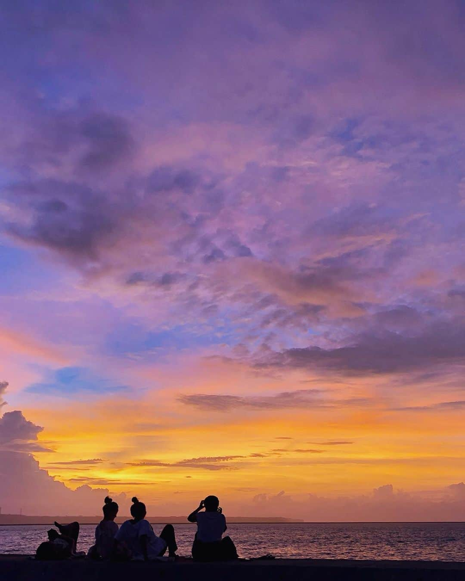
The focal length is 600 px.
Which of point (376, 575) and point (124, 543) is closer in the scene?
point (376, 575)

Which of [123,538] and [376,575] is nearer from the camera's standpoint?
[376,575]

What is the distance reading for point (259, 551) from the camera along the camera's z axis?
7912 cm

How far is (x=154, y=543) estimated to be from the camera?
12.2 m

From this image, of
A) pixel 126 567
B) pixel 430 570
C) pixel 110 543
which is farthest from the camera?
pixel 110 543

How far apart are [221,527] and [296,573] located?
10.1 ft

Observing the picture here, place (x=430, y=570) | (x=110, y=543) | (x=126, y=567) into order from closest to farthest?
(x=430, y=570) < (x=126, y=567) < (x=110, y=543)

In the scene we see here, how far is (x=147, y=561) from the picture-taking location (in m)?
11.4

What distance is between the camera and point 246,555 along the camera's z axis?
63156 millimetres

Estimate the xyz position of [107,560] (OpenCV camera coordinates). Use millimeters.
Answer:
(-2457, 5316, 11703)

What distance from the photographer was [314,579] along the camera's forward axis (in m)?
9.50

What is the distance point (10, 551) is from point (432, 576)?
2657 inches

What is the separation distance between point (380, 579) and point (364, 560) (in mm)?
1416

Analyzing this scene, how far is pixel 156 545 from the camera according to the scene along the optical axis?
12.2m

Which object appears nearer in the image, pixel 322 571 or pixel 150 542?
pixel 322 571

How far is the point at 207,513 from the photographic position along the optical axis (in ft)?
41.0

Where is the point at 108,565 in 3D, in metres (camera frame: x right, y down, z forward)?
(-2.28, 5.07, 10.97)

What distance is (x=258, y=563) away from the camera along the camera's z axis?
1039cm

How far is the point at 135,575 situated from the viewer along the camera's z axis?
1065 cm

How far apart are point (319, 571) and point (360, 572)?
0.65 metres

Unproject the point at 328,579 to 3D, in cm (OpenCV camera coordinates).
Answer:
(152, 459, 944)

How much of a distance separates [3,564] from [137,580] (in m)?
3.10

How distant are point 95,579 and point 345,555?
76.3m
